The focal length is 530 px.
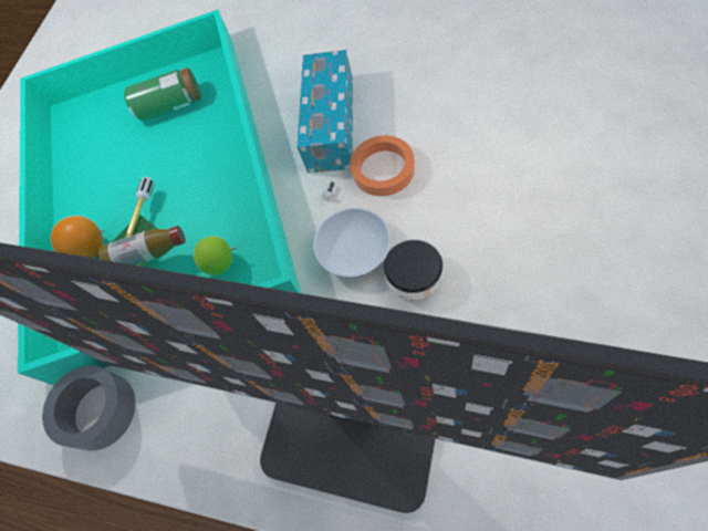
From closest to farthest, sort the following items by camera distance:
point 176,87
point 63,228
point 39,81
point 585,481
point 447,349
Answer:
point 447,349 < point 585,481 < point 63,228 < point 176,87 < point 39,81

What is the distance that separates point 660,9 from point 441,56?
38.6cm

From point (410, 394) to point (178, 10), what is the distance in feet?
3.526

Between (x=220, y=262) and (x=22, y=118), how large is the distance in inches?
19.84

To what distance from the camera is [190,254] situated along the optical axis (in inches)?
33.71

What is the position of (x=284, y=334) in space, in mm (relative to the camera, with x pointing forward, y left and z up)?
(309, 41, -41)

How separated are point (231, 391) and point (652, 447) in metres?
0.429

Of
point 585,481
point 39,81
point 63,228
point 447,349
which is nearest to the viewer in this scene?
point 447,349

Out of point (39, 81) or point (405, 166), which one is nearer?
point (405, 166)

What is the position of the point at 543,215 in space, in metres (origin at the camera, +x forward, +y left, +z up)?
(0.790, -0.284, 0.075)

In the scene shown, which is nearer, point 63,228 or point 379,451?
point 379,451

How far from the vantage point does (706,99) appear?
83.2 centimetres

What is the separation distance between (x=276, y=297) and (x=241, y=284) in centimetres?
2.0

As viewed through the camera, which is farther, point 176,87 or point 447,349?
point 176,87

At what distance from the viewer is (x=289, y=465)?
0.684 meters

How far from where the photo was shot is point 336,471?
0.671 meters

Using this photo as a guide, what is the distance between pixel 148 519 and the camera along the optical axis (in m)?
1.528

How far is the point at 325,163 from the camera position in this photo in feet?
2.843

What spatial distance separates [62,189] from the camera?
0.962m

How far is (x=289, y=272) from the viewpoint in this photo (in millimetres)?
743

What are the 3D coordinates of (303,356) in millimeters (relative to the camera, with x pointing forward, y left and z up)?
(352, 34, -61)

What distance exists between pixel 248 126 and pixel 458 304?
0.441 m

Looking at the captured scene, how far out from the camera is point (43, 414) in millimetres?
728
